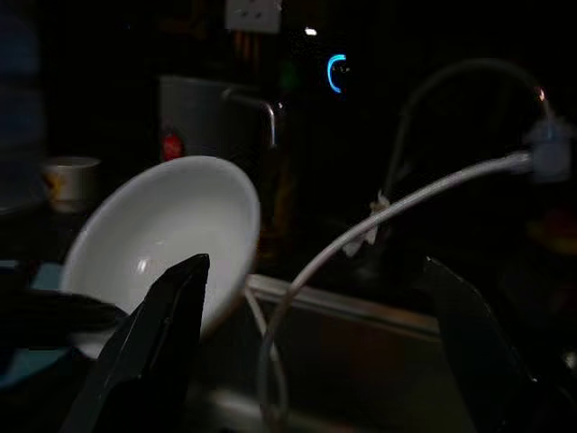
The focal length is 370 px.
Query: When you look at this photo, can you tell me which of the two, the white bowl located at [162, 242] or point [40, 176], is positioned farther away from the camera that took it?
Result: Point [40, 176].
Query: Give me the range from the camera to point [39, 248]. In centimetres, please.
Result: 47.2 cm.
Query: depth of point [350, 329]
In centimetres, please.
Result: 47.2 cm.
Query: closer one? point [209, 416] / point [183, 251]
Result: Point [183, 251].
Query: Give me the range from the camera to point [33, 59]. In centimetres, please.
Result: 51.4 cm.
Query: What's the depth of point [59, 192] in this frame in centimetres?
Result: 57.3 cm.
